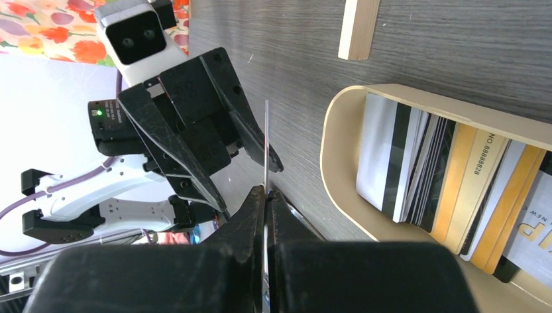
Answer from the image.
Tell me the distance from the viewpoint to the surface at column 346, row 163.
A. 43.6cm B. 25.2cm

B.

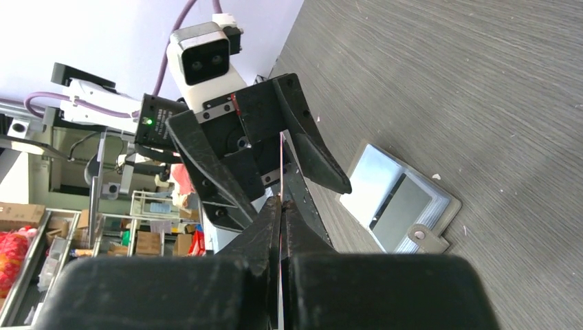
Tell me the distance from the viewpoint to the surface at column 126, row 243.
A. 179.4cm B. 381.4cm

B.

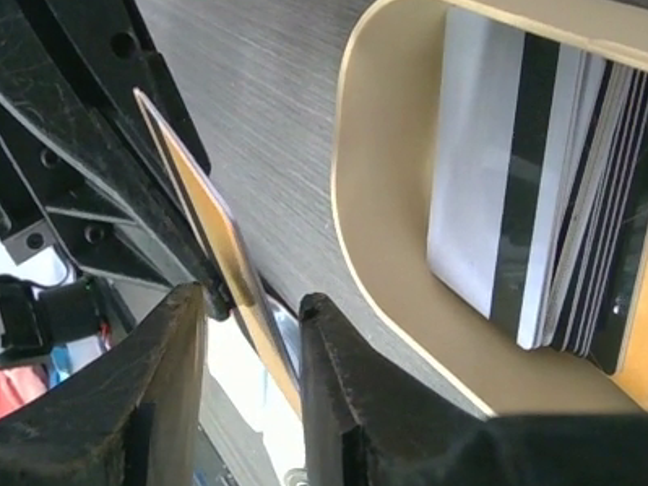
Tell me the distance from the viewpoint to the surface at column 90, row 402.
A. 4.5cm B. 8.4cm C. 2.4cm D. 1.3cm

B.

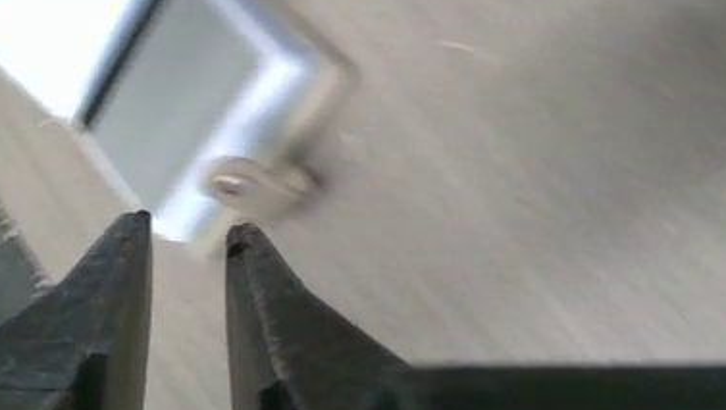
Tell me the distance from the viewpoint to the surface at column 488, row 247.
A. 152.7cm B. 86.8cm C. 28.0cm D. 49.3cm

C.

